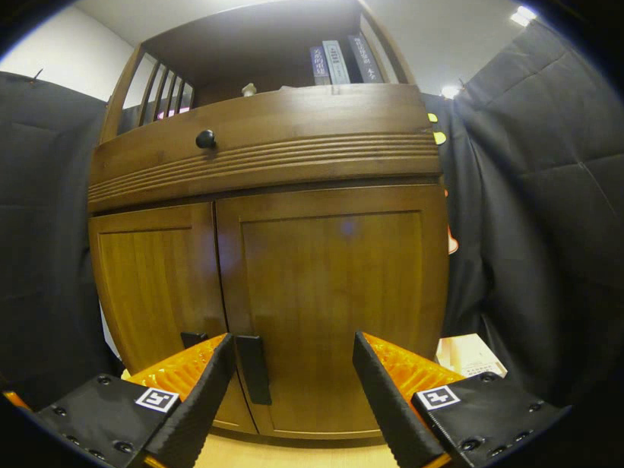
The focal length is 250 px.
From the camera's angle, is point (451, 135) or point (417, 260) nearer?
point (417, 260)

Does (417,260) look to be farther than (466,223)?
No

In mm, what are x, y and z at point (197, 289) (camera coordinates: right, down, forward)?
(-146, 82, 280)

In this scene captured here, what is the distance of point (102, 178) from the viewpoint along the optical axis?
28.9 cm

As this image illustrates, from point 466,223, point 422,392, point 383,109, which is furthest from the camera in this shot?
point 466,223

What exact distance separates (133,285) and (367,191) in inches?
14.17

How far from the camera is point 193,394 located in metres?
0.069

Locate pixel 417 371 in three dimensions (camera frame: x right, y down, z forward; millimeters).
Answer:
(52, 74, 90)

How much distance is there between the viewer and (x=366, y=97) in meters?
0.250

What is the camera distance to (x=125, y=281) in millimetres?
289

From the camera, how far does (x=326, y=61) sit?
1.256ft

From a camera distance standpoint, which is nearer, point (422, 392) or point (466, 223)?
point (422, 392)

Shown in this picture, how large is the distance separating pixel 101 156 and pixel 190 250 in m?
0.289

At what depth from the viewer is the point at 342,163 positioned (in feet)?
0.830

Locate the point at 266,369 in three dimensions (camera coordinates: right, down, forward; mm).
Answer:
(-56, 202, 268)

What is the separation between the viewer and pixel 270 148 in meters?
0.262

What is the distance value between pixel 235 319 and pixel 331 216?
0.186m

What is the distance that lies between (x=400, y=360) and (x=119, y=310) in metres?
0.421

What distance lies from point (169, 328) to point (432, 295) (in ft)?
1.185

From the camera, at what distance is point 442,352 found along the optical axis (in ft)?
1.860

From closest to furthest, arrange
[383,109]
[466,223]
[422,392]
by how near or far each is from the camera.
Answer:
[422,392]
[383,109]
[466,223]

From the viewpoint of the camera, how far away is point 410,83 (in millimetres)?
249

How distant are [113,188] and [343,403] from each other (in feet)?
1.711
